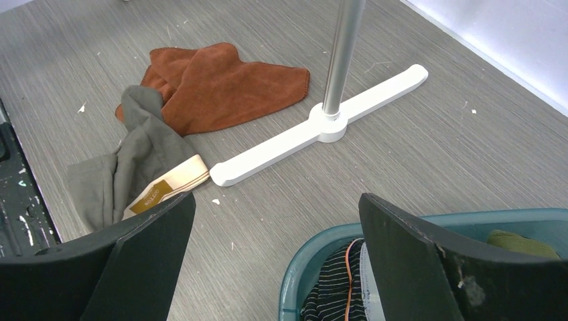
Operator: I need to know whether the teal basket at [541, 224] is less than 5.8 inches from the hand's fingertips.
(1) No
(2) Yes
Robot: (1)
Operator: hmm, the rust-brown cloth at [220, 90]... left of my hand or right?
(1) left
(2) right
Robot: (1)
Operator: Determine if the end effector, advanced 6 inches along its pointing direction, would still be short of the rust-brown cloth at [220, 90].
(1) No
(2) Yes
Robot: (2)
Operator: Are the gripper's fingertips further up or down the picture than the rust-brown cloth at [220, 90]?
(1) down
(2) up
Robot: (1)
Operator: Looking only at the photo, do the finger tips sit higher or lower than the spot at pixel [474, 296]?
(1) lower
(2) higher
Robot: (2)
